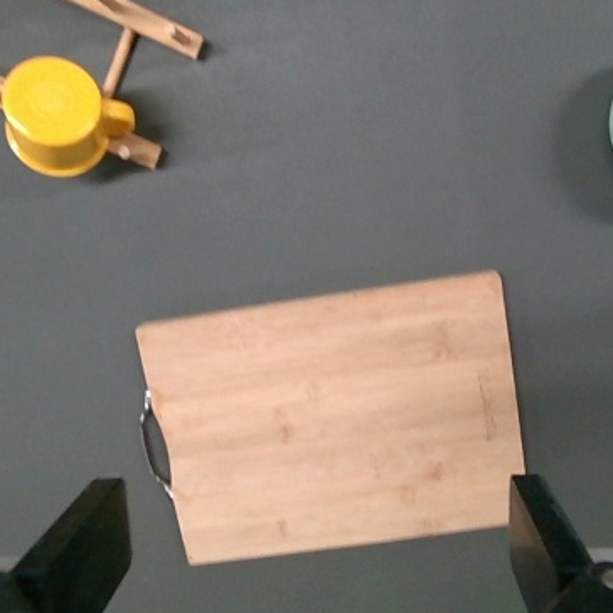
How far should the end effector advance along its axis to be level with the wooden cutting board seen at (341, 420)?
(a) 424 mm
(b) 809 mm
(a) 424 mm

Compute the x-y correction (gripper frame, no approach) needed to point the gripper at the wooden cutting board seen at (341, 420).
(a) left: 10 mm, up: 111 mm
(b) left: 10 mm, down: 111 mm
(b) left: 10 mm, down: 111 mm

